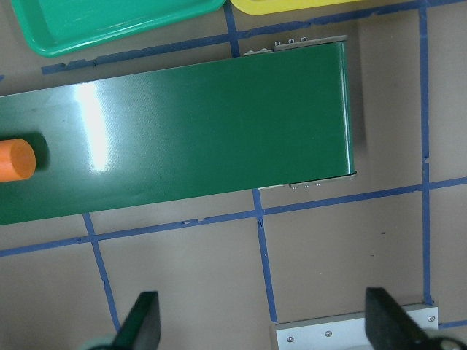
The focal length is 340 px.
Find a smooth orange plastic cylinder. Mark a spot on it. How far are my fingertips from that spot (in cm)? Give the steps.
Where the fingertips would meet: pixel (259, 297), depth ≈ 16.0 cm
Smooth orange plastic cylinder: pixel (17, 153), depth ≈ 36.7 cm
Forward = object depth - fingertip depth = 36.7 - 16.0 = 20.7 cm
Right of the fingertips ≈ -24.8 cm
Down from the fingertips ≈ -8.1 cm
Distance = √(forward² + right² + down²) = √(20.7² + (-24.8)² + (-8.1)²) = 33.3 cm
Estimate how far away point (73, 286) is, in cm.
51.9
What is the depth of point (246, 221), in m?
0.489
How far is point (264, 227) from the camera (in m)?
0.492
